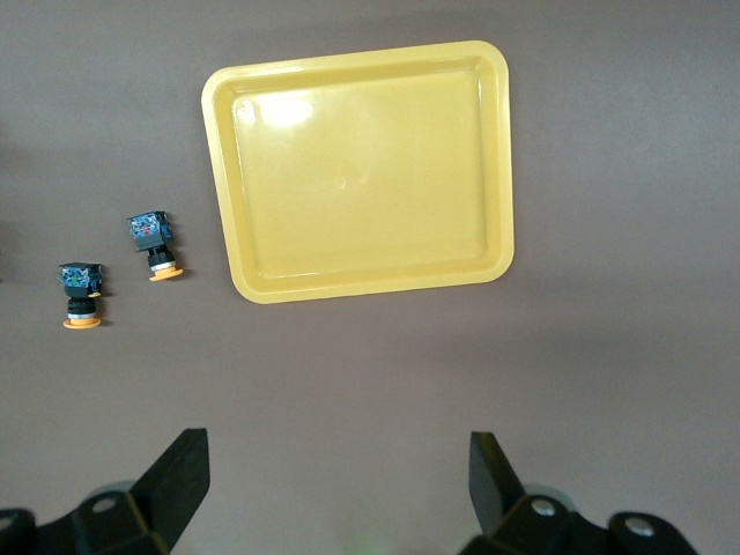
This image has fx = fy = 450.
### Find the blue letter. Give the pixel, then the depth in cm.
Not visible.

### Is there a yellow tray in this image? Answer yes or no.
Yes.

